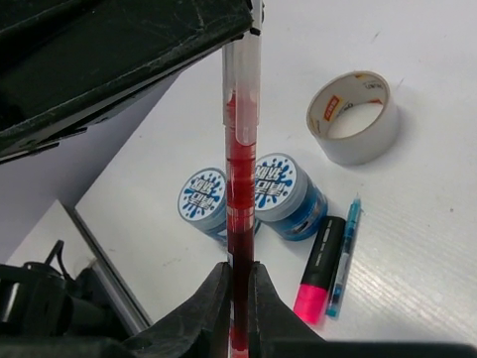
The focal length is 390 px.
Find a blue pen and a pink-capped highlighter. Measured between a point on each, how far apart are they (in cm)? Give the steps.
Blue pen: at (356, 208), depth ≈ 37.6 cm
Pink-capped highlighter: at (318, 275), depth ≈ 35.6 cm
Offset across the image ≈ 7.3 cm
Depth offset = 37.6 − 35.6 = 2.0 cm
Distance = √(offset across the image² + depth offset²) = √(7.3² + 2.0²) = 7.6 cm
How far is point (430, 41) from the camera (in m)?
0.417
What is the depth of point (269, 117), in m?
0.496
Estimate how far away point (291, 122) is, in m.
0.473
